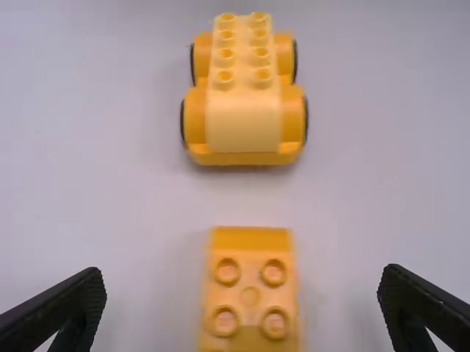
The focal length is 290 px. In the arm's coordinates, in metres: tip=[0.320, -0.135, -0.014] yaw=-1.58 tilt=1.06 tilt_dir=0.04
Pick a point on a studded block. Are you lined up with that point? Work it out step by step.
Studded block: at (250, 294)
Spot straight below the gripper: (242, 283)
Gap right in the image ~ 0.002 m
Gap up in the image ~ -0.003 m
Image right, in the arm's axes = (cos(yaw), sin(yaw)) = (cos(-1.58), sin(-1.58)) = (-0.009, -1.000)
Image up, in the arm's axes = (-sin(yaw), cos(yaw)) = (1.000, -0.009)
Move = gap right * image right + gap up * image up = 0.002 * (-0.009, -1.000) + (-0.003) * (1.000, -0.009) = (-0.003, -0.002) m
Goal = tip + move = (0.320, -0.135) + (-0.003, -0.002) = (0.317, -0.137) m
Distance to move = sqrt((-0.003)**2 + (-0.002)**2) = 0.004 m
Lined up (within 0.02 m)? 0.004 < 0.02, so yes
